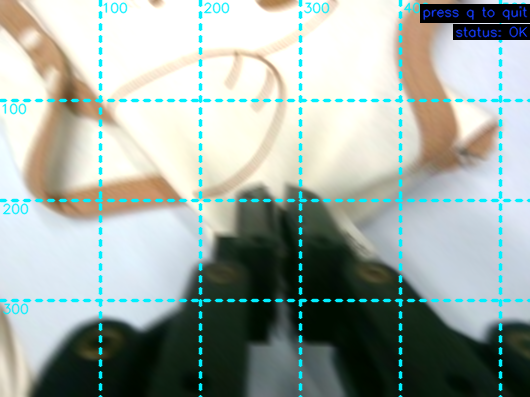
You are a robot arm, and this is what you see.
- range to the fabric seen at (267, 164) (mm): 101
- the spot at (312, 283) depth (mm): 78
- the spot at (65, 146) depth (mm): 123
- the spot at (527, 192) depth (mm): 122
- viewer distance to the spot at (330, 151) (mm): 100
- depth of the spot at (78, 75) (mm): 134
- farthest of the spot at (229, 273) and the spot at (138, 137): spot at (138, 137)
